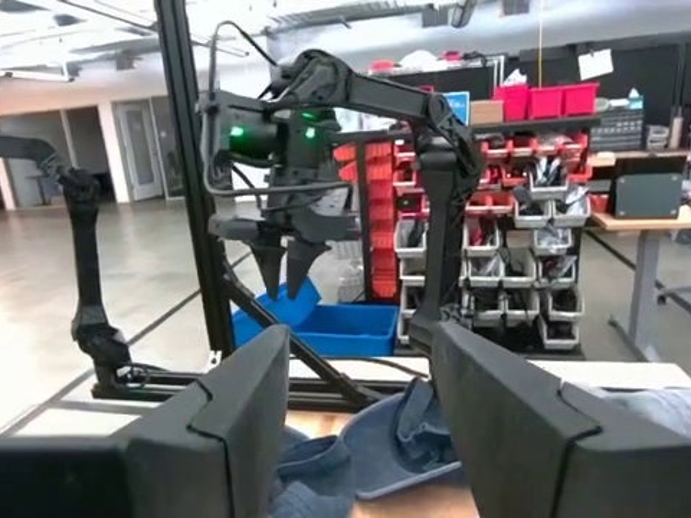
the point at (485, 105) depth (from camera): 218.9 centimetres.
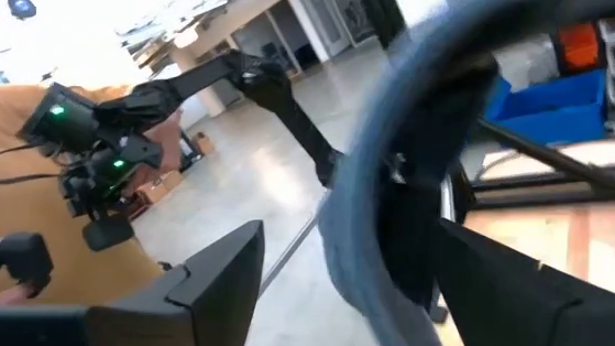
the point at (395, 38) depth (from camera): 54.6 centimetres.
